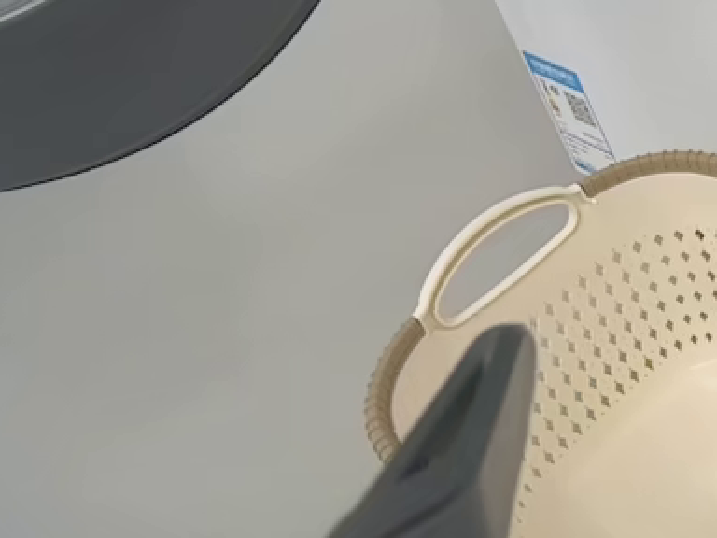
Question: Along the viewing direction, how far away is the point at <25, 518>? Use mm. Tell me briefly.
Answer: I'd estimate 690 mm.

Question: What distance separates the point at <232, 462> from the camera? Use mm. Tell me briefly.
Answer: Somewhere near 630 mm.

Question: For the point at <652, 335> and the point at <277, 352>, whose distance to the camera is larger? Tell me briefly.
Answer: the point at <277, 352>

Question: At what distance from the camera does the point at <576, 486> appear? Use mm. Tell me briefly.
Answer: Close to 488 mm.

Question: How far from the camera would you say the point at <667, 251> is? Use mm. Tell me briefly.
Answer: The depth is 497 mm.

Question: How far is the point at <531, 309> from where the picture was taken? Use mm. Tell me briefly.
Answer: Approximately 492 mm.

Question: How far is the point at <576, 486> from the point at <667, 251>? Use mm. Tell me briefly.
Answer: Around 137 mm.

